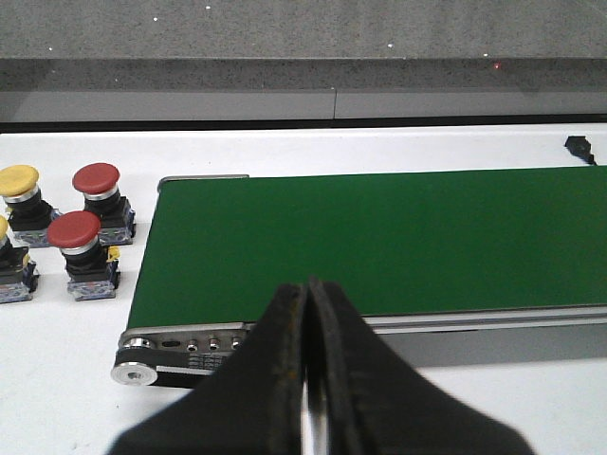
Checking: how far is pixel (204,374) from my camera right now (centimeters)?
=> 30.1 centimeters.
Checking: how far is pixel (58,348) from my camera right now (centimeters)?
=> 36.3 centimeters.
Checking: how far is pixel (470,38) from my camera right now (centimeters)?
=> 57.4 centimeters.
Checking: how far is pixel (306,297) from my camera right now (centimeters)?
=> 11.4 centimeters.
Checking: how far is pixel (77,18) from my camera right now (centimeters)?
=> 59.3 centimeters.
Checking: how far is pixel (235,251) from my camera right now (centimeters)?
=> 35.1 centimeters.
